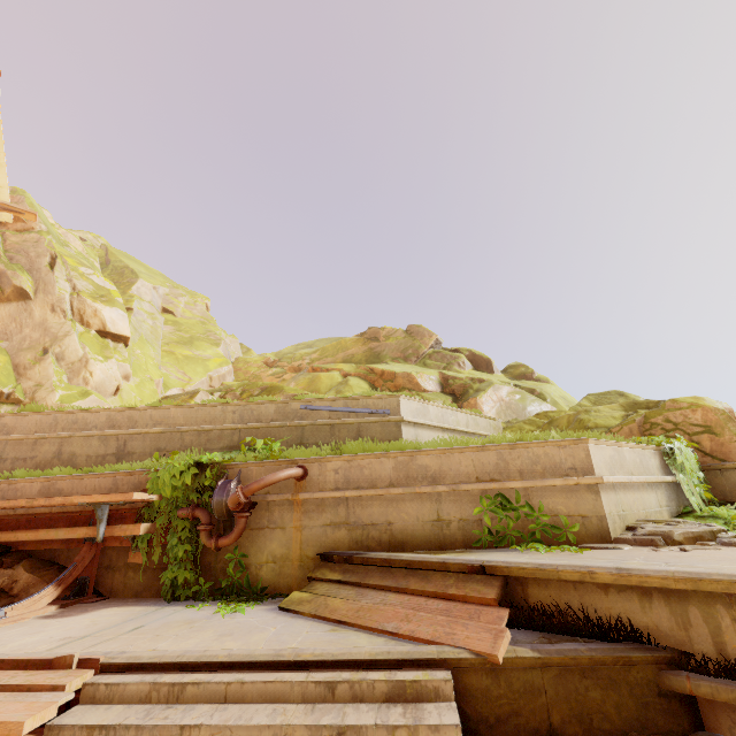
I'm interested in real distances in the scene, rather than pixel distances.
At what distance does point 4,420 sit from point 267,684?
9.21m

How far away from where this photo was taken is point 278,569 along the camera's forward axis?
5.46 m

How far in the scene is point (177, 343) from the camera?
18.9 m

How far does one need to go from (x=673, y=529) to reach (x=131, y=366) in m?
16.7

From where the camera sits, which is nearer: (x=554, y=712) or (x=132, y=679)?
(x=554, y=712)

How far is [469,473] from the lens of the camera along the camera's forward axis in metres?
5.41

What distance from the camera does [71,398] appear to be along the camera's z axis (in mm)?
11211

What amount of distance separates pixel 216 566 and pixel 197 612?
959mm

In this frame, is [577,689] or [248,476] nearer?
[577,689]

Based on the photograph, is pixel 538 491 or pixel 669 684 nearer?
pixel 669 684

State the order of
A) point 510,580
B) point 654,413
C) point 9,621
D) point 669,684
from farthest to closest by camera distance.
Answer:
point 654,413, point 9,621, point 510,580, point 669,684

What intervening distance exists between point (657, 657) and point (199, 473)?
600cm

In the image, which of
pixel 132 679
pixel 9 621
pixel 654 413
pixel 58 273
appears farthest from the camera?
pixel 58 273

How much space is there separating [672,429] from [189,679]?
951 centimetres

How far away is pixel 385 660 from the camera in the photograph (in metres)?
3.00

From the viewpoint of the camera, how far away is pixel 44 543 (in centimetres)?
628

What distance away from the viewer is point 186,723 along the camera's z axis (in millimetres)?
2607

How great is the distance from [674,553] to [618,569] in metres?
1.41

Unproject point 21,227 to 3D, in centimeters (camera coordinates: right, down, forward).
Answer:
(-1340, -544, 1422)

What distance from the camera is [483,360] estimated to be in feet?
66.4

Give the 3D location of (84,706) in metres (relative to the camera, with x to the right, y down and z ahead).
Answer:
(-2.25, 2.69, 2.92)

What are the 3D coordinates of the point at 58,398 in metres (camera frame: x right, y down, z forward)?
(-9.30, 0.91, 11.04)

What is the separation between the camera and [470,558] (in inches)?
161
